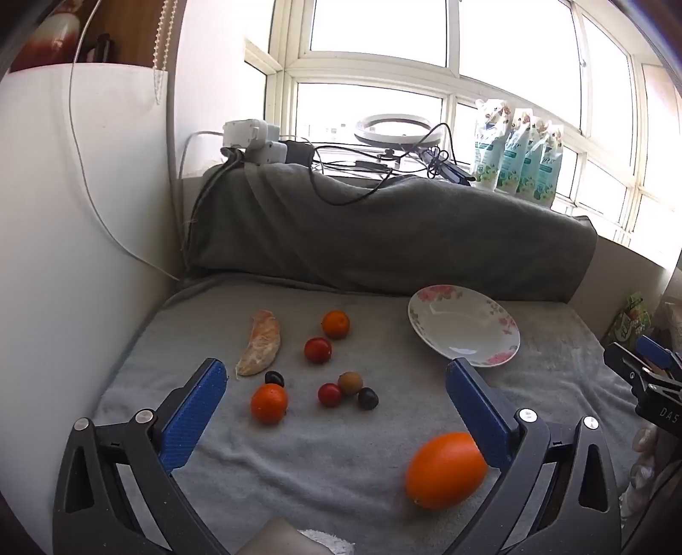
<question>Which is nearer to the camera, would you say: the spot at pixel x=189, y=156 or the spot at pixel x=370, y=82? Use a full sentence.</question>
<answer>Comparing the spot at pixel x=189, y=156 and the spot at pixel x=370, y=82, the smaller distance from the camera belongs to the spot at pixel x=189, y=156.</answer>
<question>Which one is less deep in the scene, the spot at pixel x=241, y=500 or the spot at pixel x=335, y=135? Use a full sentence.</question>
<answer>Weighing the spot at pixel x=241, y=500 against the spot at pixel x=335, y=135 for camera distance, the nearer is the spot at pixel x=241, y=500.</answer>
<question>For this image, determine the depth of the spot at pixel x=489, y=200. Use a full sentence.</question>
<answer>Measured from the camera, the spot at pixel x=489, y=200 is 349 millimeters away.</answer>
<question>Determine the distance from the spot at pixel x=489, y=200 to the spot at pixel x=241, y=500. Use a full sentence.</question>
<answer>Measured point to point, the spot at pixel x=489, y=200 and the spot at pixel x=241, y=500 are 490 millimeters apart.</answer>
<question>Find the distance between the spot at pixel x=169, y=230 and the camera. Use a full sentence.</question>
<answer>Seen from the camera, the spot at pixel x=169, y=230 lies at a depth of 382 millimeters.</answer>
<question>What's the depth of the spot at pixel x=508, y=409 in this frame? Use a full sentence.</question>
<answer>The camera's distance to the spot at pixel x=508, y=409 comes out to 66 millimeters.</answer>
<question>Distance of the spot at pixel x=335, y=135 relative to the spot at pixel x=189, y=156? Use a full sentence.</question>
<answer>The actual distance between the spot at pixel x=189, y=156 and the spot at pixel x=335, y=135 is close to 815 millimeters.</answer>
<question>Work out how far the spot at pixel x=370, y=82 is from the spot at pixel x=169, y=230. Use a full sentence.</question>
<answer>From the spot at pixel x=370, y=82 to the spot at pixel x=169, y=230 it is 971 millimeters.</answer>
